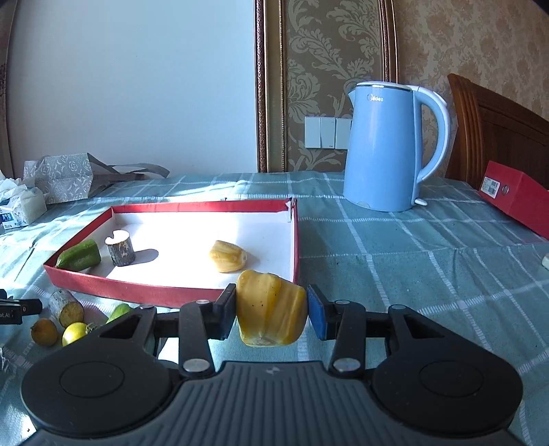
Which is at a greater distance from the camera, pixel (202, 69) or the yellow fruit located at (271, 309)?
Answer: Pixel (202, 69) sits farther back.
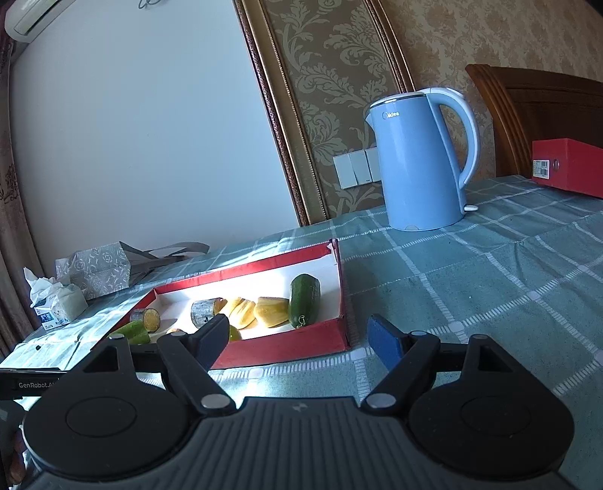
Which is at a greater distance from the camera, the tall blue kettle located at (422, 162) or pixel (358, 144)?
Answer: Pixel (358, 144) sits farther back.
